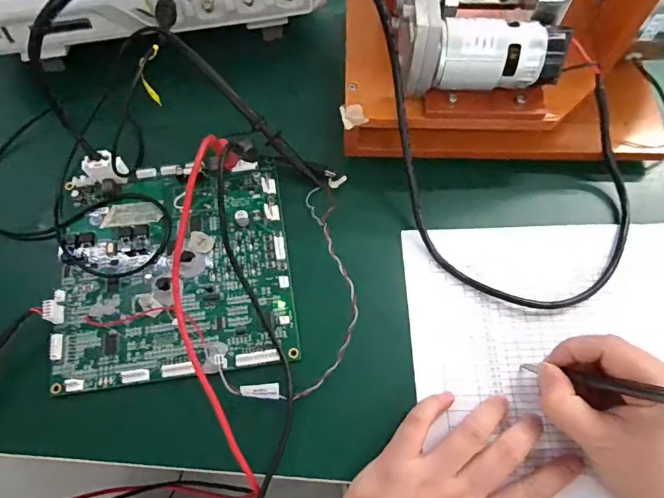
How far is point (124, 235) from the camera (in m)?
0.323
